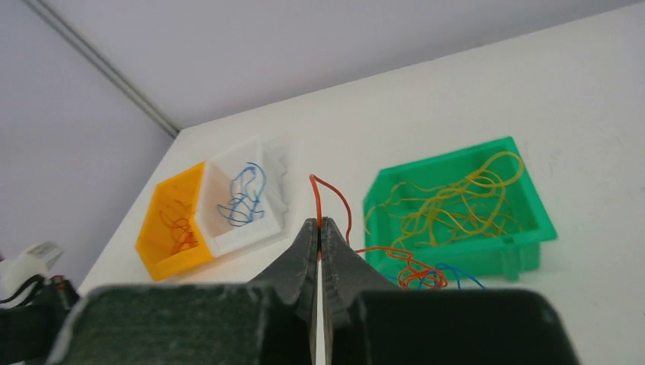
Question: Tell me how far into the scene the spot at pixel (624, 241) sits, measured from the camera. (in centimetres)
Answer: 29.9

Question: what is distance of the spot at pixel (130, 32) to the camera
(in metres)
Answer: 0.728

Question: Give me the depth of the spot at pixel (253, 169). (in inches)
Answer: 23.7

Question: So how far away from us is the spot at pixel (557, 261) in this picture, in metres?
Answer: 0.313

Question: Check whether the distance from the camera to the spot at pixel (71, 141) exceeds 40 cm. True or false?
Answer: True

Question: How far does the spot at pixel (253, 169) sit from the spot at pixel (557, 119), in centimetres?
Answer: 46.8

